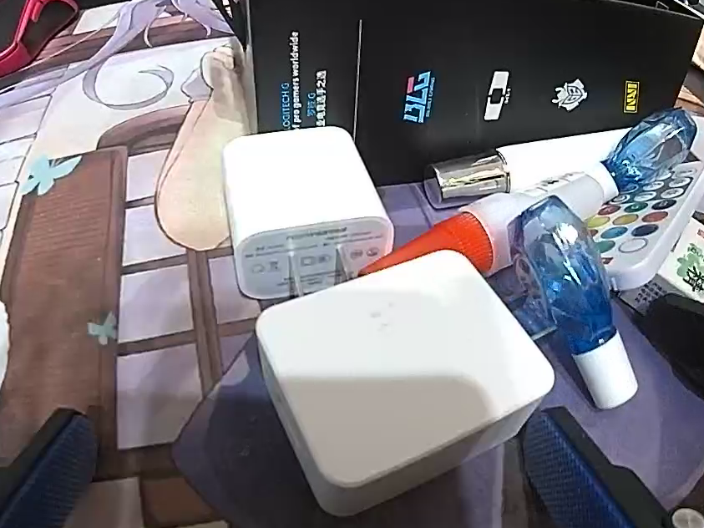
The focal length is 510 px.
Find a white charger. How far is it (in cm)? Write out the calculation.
Pixel: (306, 215)
Edge pixels: (229, 222), (380, 199)
Size in the image = √((380 - 229)² + (222 - 199)²) = 153 px
Physical size ≈ 4.0 cm
Depth = focal length × physical size / size in the image = 510 × 4.0 / 153 = 13.3 cm
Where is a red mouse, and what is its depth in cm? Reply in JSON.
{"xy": [28, 12], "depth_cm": 24.7}
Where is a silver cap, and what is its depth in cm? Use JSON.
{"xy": [464, 177], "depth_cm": 15.8}
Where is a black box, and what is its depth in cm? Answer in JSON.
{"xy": [441, 42], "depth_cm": 13.8}
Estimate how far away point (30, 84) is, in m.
0.241
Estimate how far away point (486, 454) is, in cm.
11.0
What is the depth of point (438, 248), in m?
0.132
